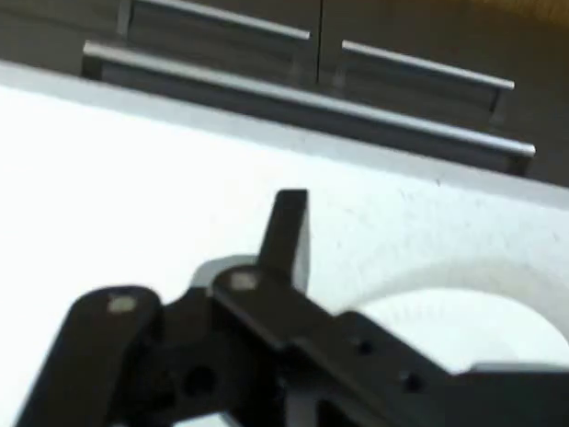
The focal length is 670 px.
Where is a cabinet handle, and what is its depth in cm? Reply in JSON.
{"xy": [101, 51], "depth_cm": 42.2}
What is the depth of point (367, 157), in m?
0.406
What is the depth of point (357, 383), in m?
0.086
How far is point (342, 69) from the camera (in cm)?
59.5
